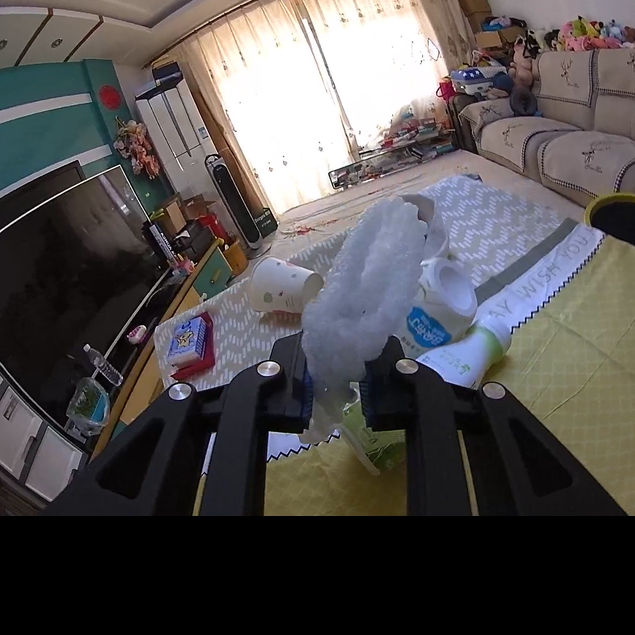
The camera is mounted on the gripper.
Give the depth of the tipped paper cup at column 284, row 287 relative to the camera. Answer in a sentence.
The tipped paper cup at column 284, row 287 appears at a camera distance of 0.356 m.
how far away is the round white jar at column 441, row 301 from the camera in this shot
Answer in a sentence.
The estimated depth of the round white jar at column 441, row 301 from the camera is 0.196 m.
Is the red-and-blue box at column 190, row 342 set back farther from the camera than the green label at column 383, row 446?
Yes.
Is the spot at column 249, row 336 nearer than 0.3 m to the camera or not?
No.
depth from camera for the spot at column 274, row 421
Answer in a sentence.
The spot at column 274, row 421 has a depth from the camera of 0.066 m.
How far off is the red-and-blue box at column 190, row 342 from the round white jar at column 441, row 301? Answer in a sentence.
The direct distance between the round white jar at column 441, row 301 and the red-and-blue box at column 190, row 342 works out to 0.333 m.
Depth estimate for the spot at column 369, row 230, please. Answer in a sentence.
The range from the camera to the spot at column 369, row 230 is 0.095 m.
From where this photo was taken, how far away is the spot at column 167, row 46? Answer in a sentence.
The depth of the spot at column 167, row 46 is 2.130 m.
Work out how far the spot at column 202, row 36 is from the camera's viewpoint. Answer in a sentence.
The distance between the lens and the spot at column 202, row 36 is 2.107 m.
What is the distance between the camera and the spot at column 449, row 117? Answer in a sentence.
The spot at column 449, row 117 sits 2.371 m from the camera.
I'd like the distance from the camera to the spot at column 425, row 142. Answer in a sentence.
The spot at column 425, row 142 has a depth from the camera of 2.383 m.
